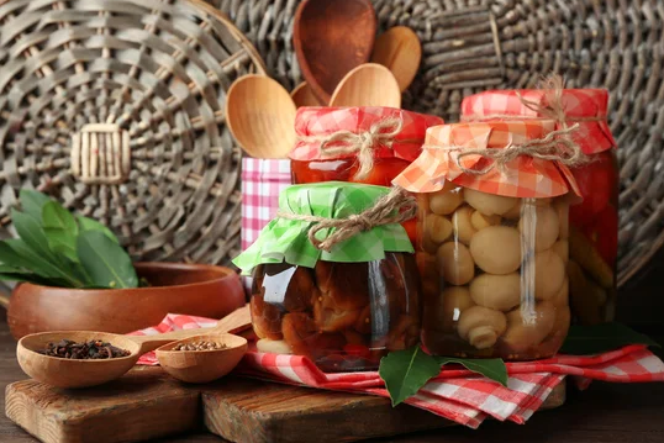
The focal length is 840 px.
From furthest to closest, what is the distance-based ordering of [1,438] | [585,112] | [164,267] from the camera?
[164,267], [585,112], [1,438]

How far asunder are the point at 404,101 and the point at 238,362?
0.52m

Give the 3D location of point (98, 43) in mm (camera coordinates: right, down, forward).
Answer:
(-310, -236, 1107)

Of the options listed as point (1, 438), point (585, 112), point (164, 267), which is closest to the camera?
point (1, 438)

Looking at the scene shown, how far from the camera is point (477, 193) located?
69 centimetres

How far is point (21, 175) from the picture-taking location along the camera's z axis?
1121 millimetres

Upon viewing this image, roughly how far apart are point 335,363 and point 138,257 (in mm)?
521

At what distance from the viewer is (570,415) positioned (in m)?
0.71

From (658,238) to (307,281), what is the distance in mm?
567

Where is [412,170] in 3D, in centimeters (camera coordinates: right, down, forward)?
(7, -4, 72)

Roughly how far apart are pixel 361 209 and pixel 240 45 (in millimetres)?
516

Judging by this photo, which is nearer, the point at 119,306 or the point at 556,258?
the point at 556,258

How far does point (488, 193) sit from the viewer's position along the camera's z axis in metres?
0.68

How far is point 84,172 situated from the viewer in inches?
43.5

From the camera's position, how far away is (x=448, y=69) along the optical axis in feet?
3.55

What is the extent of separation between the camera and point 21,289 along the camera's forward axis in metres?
0.94

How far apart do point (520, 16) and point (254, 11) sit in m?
0.35

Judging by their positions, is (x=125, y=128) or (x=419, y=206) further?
(x=125, y=128)

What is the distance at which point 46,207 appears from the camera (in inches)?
40.4

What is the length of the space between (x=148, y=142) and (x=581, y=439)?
0.70m

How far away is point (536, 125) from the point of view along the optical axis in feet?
2.28

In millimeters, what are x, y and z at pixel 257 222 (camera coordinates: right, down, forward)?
(-88, 1, 990)

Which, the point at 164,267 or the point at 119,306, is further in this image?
the point at 164,267
